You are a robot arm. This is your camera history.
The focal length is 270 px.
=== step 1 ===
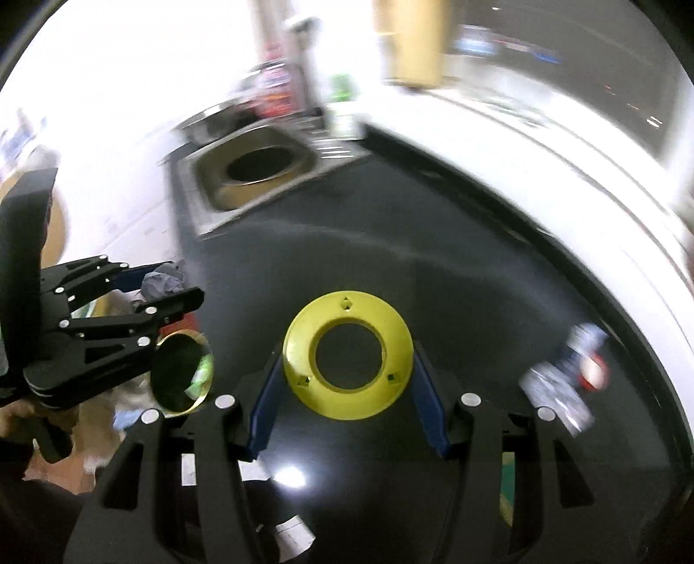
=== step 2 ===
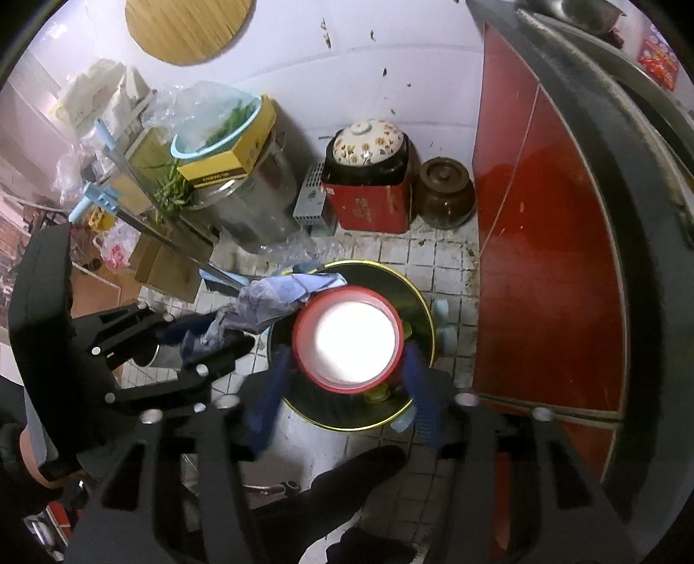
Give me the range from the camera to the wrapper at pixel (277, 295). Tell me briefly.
It's roughly 17.9 cm from the lens.
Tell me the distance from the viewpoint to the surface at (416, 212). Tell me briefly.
91.5 cm from the camera.
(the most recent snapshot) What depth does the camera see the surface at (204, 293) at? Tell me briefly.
I'd estimate 108.7 cm.
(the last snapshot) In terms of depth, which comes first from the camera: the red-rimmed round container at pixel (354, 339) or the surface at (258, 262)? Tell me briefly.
The red-rimmed round container at pixel (354, 339) is the nearer one.
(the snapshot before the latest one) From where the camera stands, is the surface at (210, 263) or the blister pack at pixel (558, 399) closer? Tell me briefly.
The closer one is the blister pack at pixel (558, 399).
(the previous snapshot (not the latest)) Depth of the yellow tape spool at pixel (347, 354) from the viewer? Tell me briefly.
Approximately 31.4 cm.
